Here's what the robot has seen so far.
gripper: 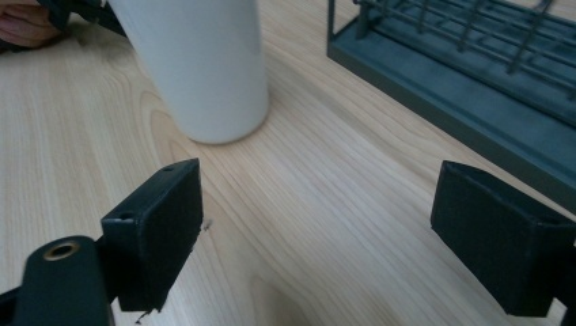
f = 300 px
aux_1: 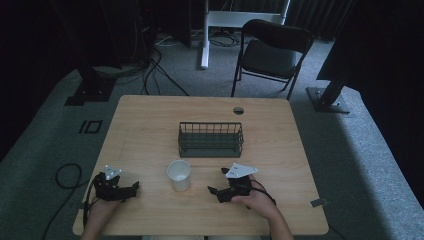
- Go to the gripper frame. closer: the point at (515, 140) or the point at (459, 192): The point at (459, 192)
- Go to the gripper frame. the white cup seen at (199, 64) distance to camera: 14.5cm
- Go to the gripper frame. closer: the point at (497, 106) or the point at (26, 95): The point at (497, 106)
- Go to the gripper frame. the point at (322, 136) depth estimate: 19.0cm
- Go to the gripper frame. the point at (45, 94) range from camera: 24.5cm
